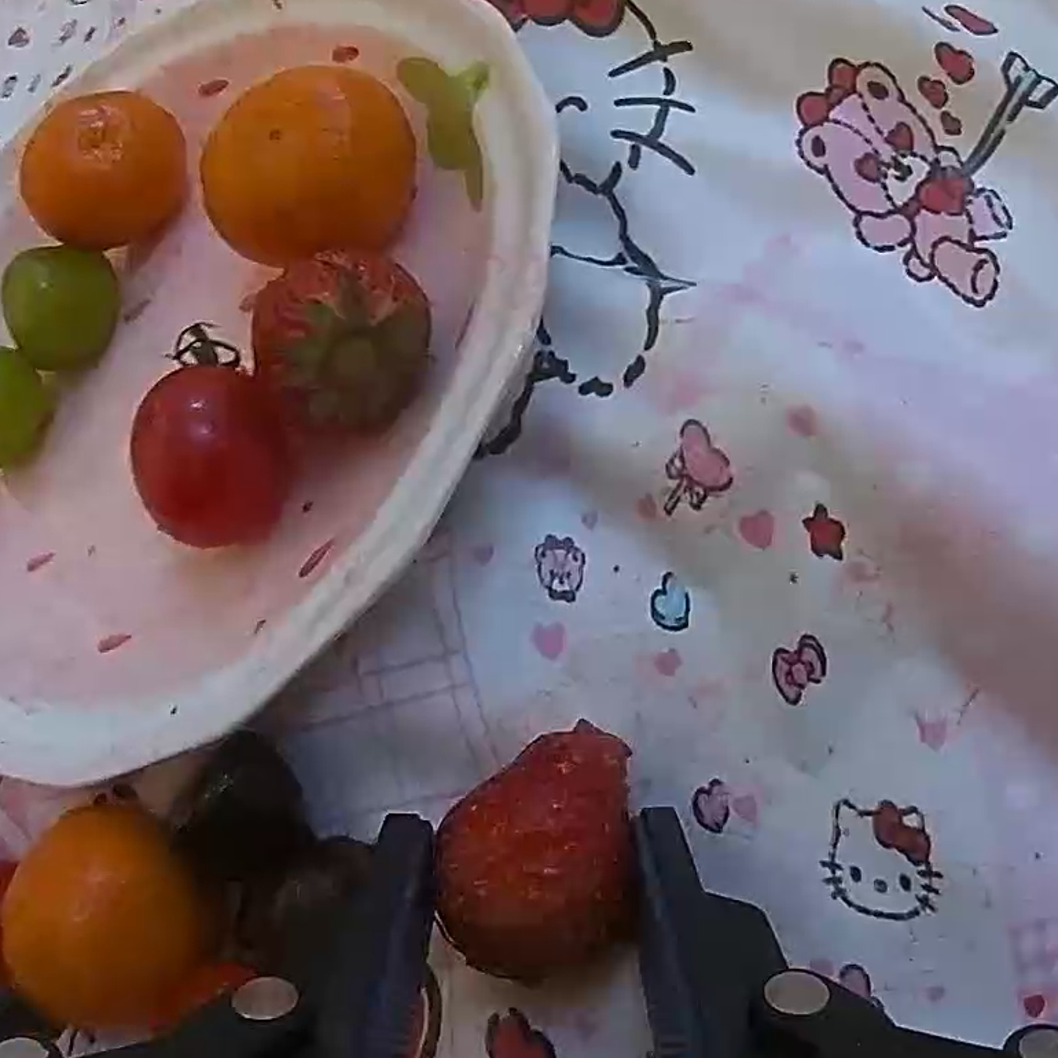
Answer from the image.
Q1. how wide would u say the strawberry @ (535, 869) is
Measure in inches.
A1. 1.1 inches

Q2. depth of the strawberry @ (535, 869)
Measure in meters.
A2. 0.108 meters

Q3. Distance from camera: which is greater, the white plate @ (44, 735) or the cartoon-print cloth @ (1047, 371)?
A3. the white plate

